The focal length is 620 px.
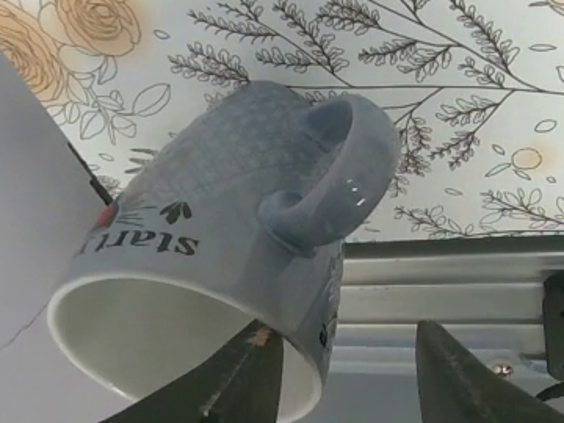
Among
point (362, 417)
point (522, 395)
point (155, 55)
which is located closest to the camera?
point (522, 395)

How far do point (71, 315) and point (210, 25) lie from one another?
0.092 metres

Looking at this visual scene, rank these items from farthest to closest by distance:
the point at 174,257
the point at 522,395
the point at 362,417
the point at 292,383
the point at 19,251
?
1. the point at 362,417
2. the point at 19,251
3. the point at 292,383
4. the point at 174,257
5. the point at 522,395

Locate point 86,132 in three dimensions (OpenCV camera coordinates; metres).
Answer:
(-0.071, -0.029, 0.237)

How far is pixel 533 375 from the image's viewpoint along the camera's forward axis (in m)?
0.272

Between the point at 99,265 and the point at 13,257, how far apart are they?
5.94 inches

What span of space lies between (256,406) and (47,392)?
20.2 cm

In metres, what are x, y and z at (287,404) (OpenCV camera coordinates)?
(0.001, 0.050, 0.156)

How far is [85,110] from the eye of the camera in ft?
0.751

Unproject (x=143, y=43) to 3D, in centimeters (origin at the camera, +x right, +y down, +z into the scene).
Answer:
(-4.2, -5.2, 20.0)

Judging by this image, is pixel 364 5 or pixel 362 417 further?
pixel 362 417

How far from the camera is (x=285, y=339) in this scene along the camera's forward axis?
13.4 cm

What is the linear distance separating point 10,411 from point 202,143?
0.168 m

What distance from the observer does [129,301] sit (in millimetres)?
162

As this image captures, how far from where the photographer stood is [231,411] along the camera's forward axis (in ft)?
0.289

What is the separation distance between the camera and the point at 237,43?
7.45 inches

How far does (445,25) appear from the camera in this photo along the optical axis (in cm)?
16.5

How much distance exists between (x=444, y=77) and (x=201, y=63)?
0.075 m

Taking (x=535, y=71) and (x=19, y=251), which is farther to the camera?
(x=19, y=251)

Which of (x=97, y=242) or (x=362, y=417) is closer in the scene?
(x=97, y=242)

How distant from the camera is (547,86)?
16.8 cm

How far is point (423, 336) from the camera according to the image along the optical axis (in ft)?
0.417

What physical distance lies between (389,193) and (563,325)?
95 millimetres
